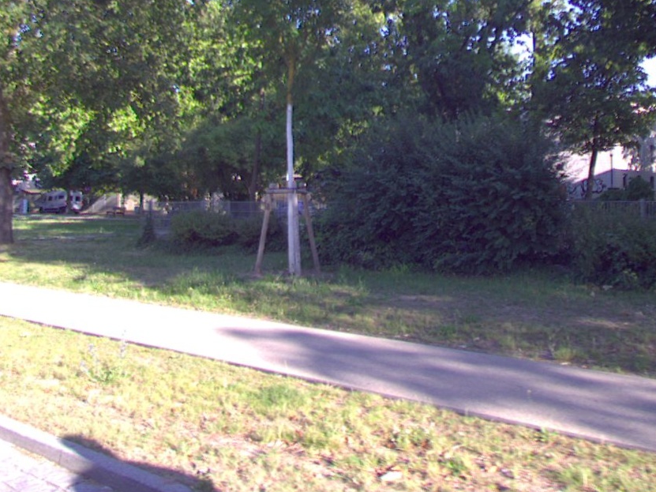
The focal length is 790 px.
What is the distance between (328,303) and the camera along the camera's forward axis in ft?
31.6

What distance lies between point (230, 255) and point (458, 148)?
20.2 ft

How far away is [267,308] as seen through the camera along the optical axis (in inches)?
387

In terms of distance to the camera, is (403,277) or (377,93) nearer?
(403,277)

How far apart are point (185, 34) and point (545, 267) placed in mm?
10114

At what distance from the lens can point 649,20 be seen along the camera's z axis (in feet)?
88.5

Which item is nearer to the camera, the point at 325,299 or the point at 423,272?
the point at 325,299

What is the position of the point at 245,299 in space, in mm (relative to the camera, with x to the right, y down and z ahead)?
(-1052, 671, 10451)

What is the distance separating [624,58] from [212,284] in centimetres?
2208

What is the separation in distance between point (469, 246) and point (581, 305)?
325 cm

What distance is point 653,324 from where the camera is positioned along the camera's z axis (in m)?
7.45

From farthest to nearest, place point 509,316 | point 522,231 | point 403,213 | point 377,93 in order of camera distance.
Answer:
1. point 377,93
2. point 403,213
3. point 522,231
4. point 509,316

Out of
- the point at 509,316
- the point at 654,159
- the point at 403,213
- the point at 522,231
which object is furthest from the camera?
the point at 654,159

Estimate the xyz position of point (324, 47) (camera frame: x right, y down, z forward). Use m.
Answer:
(-0.04, -2.97, 11.96)

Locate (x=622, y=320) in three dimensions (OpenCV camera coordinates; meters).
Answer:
(2.91, 0.70, 7.69)

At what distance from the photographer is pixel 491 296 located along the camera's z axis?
9.46 metres

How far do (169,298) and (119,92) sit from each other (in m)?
10.6

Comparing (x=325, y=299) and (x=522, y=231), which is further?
(x=522, y=231)

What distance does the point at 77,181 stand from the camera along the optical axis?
58.8 meters

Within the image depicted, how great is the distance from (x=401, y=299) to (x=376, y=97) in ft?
32.0

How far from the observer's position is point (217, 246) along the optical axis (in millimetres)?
16564

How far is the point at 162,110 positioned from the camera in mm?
19678

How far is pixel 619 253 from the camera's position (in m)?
9.60
